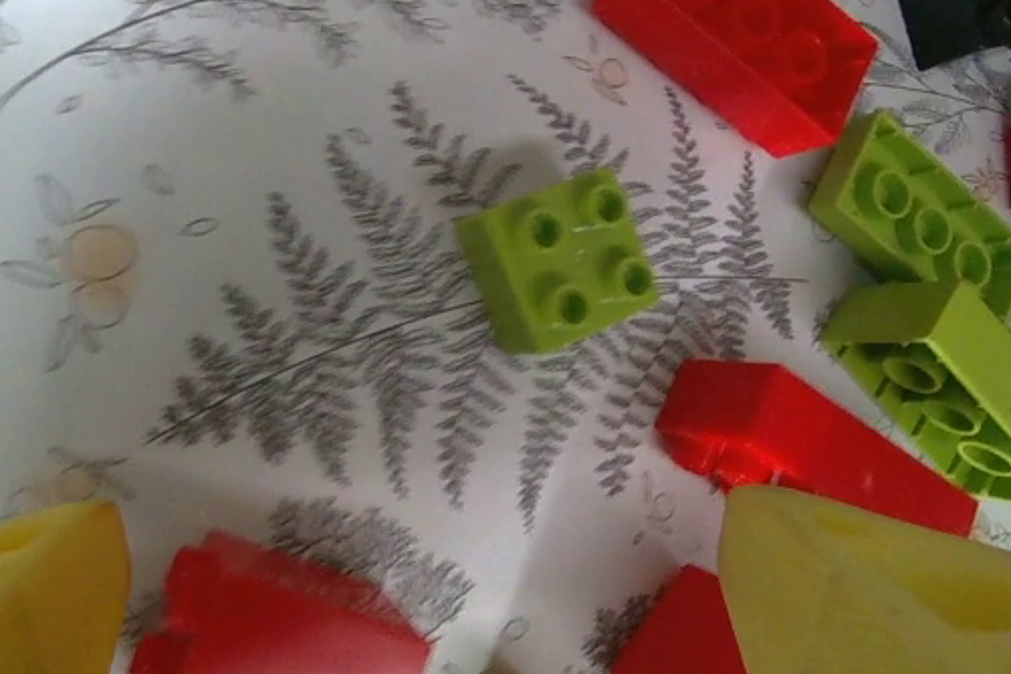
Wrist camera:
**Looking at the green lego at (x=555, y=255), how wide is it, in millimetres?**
approximately 36 millimetres

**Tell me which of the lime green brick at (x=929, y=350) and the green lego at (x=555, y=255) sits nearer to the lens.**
the green lego

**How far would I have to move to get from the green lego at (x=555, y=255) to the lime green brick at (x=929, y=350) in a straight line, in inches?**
approximately 4.0 inches

